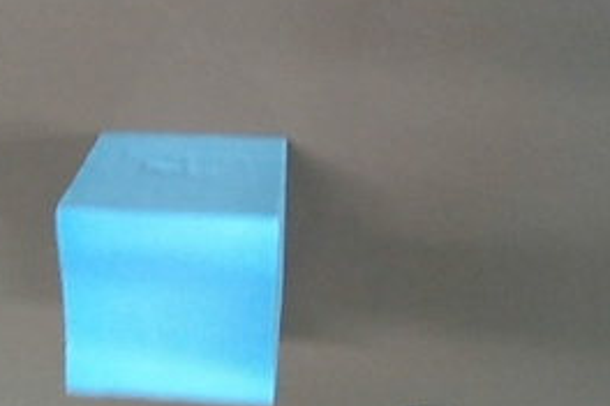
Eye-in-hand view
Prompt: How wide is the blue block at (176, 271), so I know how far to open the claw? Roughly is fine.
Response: 6 cm

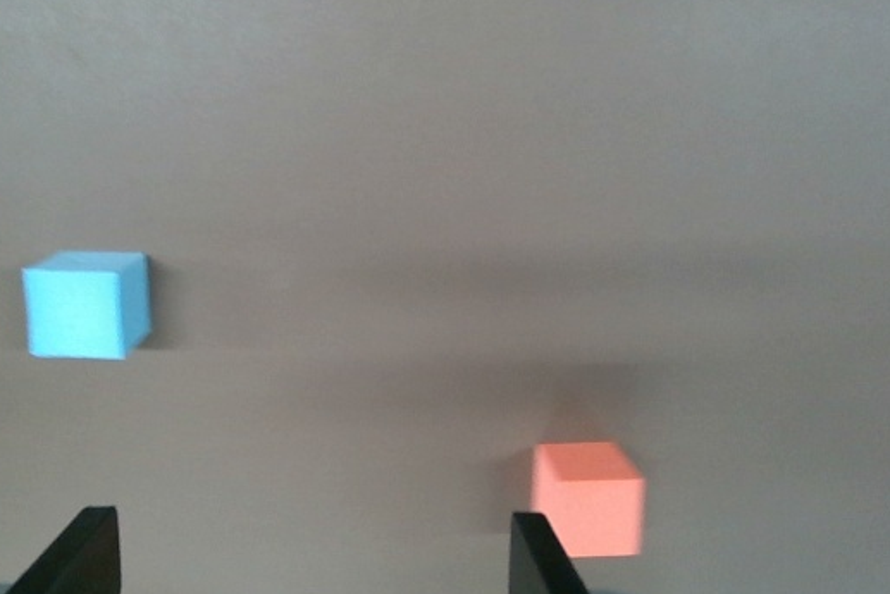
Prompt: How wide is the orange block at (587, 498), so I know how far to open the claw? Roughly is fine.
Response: 9 cm

